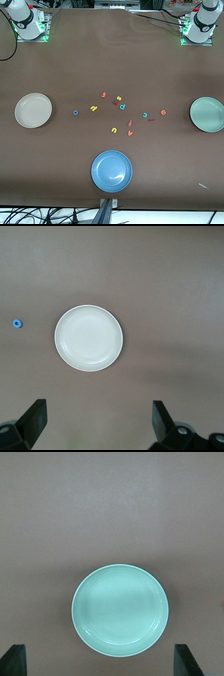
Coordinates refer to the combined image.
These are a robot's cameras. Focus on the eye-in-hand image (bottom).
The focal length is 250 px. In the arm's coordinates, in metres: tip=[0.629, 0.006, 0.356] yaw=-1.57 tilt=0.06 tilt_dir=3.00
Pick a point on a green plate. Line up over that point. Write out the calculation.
Green plate: pixel (120, 610)
Where the gripper would land: (113, 559)
Gap right in the image ≈ 0.014 m
Gap up in the image ≈ -0.107 m
Image right, in the arm's axes = (cos(yaw), sin(yaw)) = (cos(-1.57), sin(-1.57)) = (0.001, -1.000)
Image up, in the arm's axes = (-sin(yaw), cos(yaw)) = (1.000, 0.001)
Move = gap right × image right + gap up × image up = 0.014 × (0.001, -1.000) + (-0.107) × (1.000, 0.001) = (-0.107, -0.014) m
New position = tip + move = (0.629, 0.006) + (-0.107, -0.014) = (0.522, -0.008) m
Length of the move = √((-0.107)² + (-0.014)²) = 0.108 m
Lined up before moving (within 0.02 m)? 0.108 ≥ 0.02, so no
